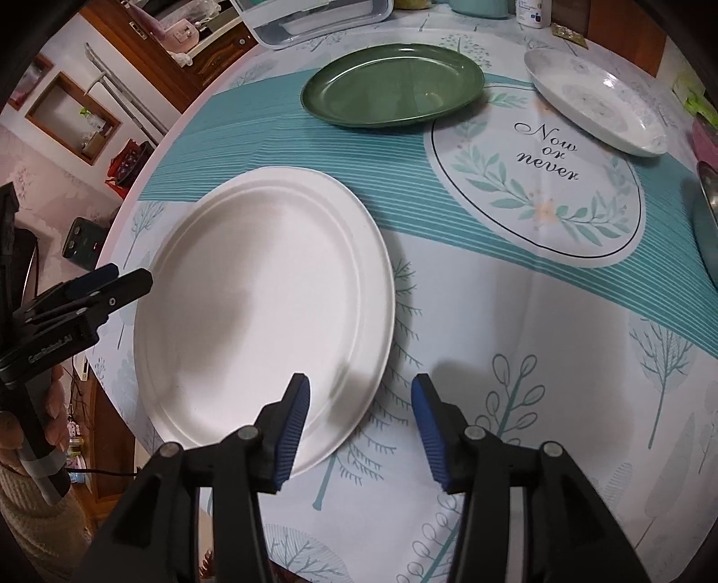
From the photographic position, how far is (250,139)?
0.24m

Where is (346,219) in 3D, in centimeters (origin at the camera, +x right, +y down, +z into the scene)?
(-0.8, -5.3, 15.5)

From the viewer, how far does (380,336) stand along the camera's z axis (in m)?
0.14

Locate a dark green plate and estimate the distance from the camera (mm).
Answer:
[394,85], 201 mm

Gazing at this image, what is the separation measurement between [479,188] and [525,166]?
0.154 ft

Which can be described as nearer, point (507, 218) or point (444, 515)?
point (444, 515)

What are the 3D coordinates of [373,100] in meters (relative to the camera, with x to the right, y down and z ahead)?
(0.012, -0.195, 0.202)

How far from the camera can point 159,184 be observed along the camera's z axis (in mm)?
276

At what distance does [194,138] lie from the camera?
28.3 centimetres

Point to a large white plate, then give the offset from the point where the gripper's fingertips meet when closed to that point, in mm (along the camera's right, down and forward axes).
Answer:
[269, 278], offset (-63, -57, 50)

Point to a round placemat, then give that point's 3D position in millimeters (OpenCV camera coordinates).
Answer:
[538,174], at (129, -97, 150)

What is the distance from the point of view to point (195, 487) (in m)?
0.06

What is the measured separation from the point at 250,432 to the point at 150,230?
30.9cm

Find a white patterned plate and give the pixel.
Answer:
(593,98)

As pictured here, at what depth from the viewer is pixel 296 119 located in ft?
0.73

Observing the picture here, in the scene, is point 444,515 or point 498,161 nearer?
point 444,515

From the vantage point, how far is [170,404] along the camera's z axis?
167 mm

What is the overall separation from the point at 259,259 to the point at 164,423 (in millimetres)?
149

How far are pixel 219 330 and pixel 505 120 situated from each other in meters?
0.29

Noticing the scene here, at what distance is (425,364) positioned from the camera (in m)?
0.14

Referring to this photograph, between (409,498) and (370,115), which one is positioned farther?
(370,115)
